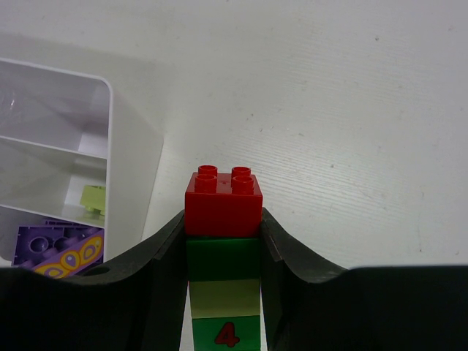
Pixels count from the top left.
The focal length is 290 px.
What depth does the camera see the white organiser @ (x=70, y=133) at?
A) 298 mm B) 211 mm
A)
How wide should I open the fingers to get around the red lego @ (x=223, y=201)?
A) 7 mm B) 32 mm C) 15 mm
B)
need distance the red lego @ (x=223, y=201) to the white organiser @ (x=70, y=133)
A) 250 mm B) 166 mm C) 73 mm D) 110 mm
A)
